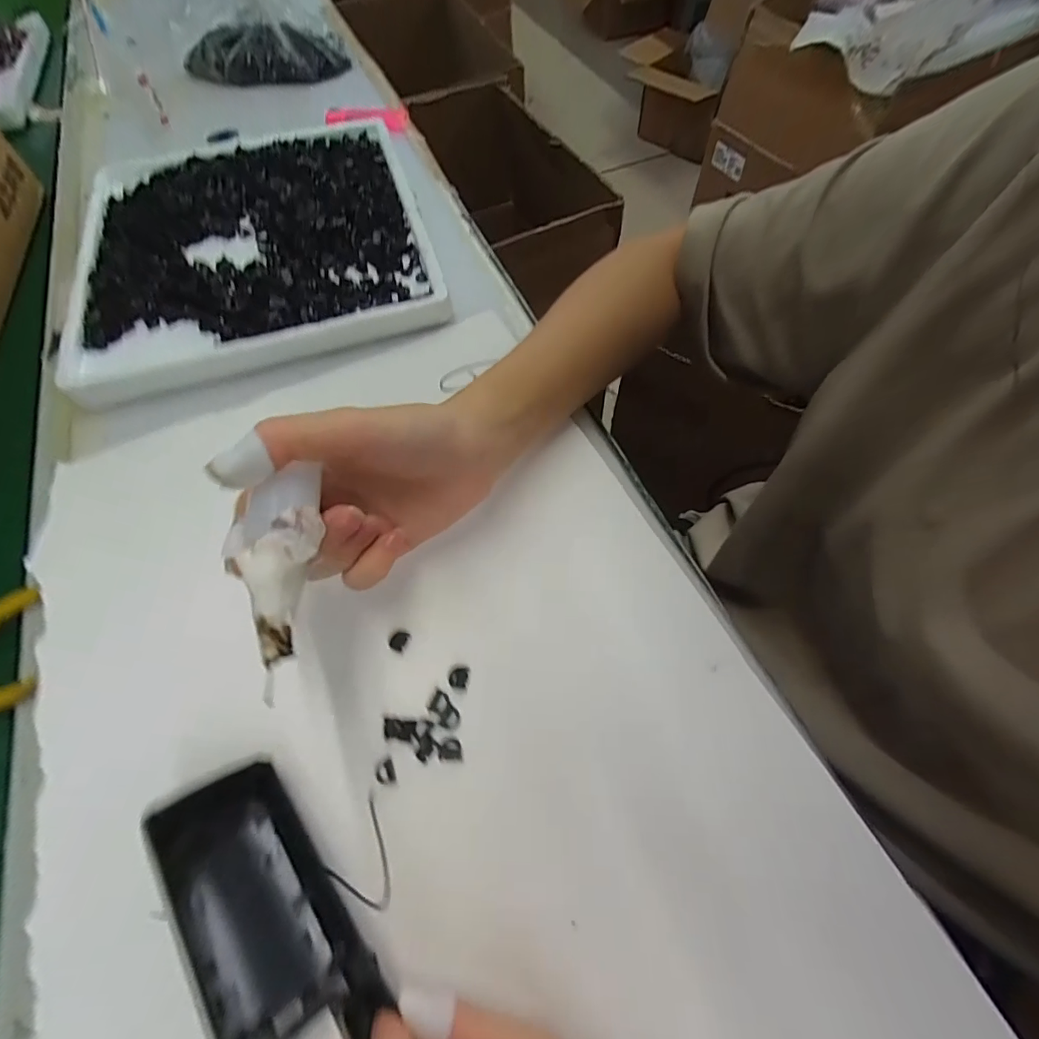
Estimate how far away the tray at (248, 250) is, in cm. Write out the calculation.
Edges: (54, 376), (443, 282)
True size ≈ 32.0 cm
Size in pixels = sqrt((443 - 54)^2 + (376 - 282)^2) = 400 px
Focal length ≈ 490 px
Depth = focal length * true size / size in pixels = 490 * 32.0 / 400 = 39.2 cm
